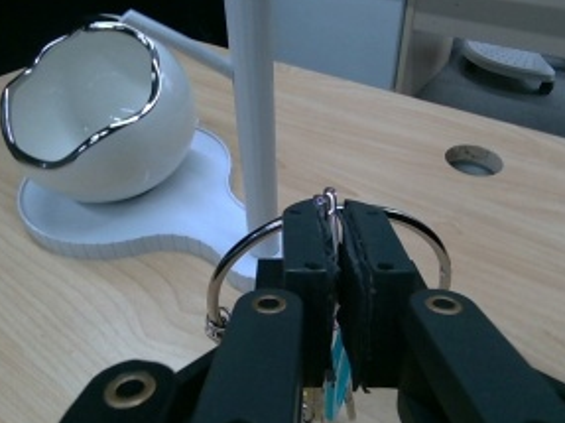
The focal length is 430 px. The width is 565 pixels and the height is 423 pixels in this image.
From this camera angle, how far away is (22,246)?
0.310 m

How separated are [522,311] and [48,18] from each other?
1.299 meters

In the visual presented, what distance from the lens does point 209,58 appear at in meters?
0.193

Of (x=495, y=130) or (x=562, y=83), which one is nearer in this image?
(x=495, y=130)

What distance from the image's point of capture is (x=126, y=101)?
1.159ft

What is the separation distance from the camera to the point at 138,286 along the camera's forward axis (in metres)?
0.279

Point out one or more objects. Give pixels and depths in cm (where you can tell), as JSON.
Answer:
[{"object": "metal key ring", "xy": [223, 264]}, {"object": "upright pegged post", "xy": [249, 91], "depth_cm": 19.9}]

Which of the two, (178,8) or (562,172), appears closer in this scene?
(562,172)

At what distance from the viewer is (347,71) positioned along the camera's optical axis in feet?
5.441

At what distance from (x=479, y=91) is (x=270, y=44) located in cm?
184.0

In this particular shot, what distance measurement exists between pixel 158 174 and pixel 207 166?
59 millimetres

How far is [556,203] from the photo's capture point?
0.330 m

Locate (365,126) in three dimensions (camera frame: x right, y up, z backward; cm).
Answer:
(8.3, 8.5, -42.5)

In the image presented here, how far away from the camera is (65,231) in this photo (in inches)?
11.94

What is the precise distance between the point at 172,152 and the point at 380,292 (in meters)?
0.251

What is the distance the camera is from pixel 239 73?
195 millimetres

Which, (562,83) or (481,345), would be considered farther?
(562,83)

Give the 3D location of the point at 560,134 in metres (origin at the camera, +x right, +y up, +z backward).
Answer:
(1.000, 0.277, -1.506)
